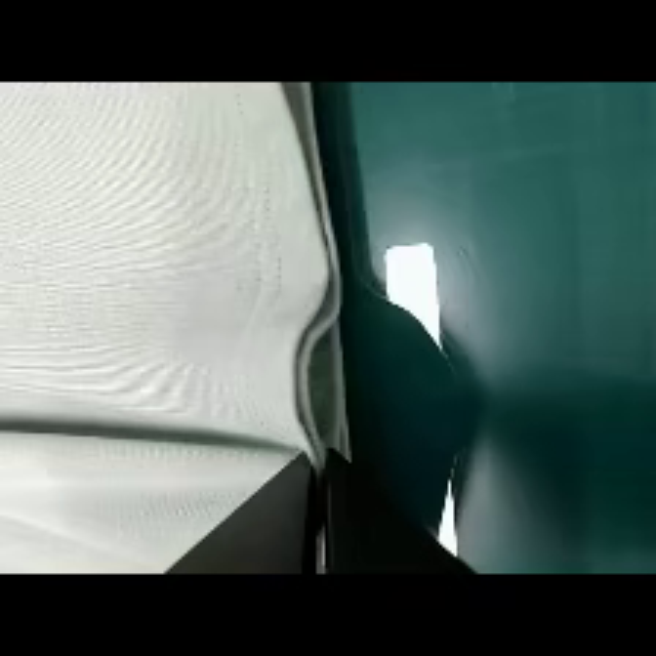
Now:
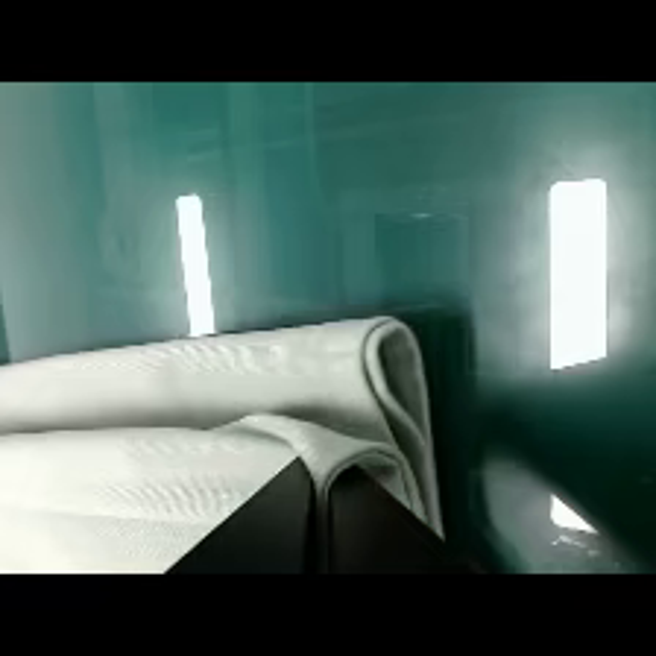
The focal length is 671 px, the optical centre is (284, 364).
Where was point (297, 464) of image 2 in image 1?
on the gripper
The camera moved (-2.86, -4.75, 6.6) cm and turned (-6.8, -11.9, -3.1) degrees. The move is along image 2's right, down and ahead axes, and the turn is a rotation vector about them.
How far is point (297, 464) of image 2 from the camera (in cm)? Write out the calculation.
Match in image 1: it moves with the camera, so can't triangulate
Depth ≈ 15.3 cm
